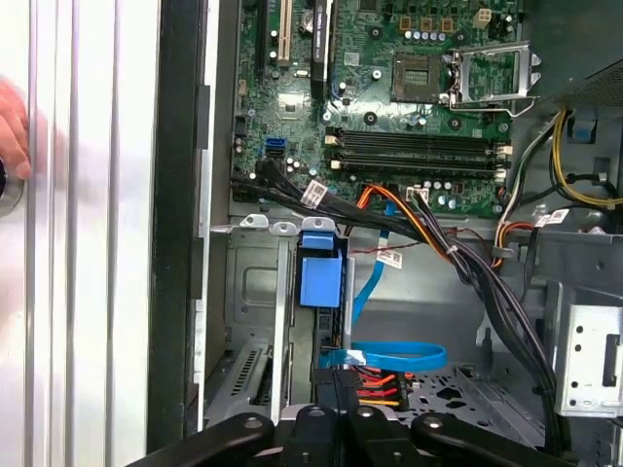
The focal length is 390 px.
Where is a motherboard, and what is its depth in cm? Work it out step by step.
Pixel: (345, 83)
Edges: (235, 95), (499, 109)
Size in the image = sqrt((499 - 235)**2 + (109 - 95)**2) = 264 px
Physical size ~ 23.1 cm
Depth = focal length * physical size / size in the image = 390 * 23.1 / 264 = 34.1 cm
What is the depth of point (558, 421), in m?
0.228
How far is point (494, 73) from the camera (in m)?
0.340
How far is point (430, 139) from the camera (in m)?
0.339
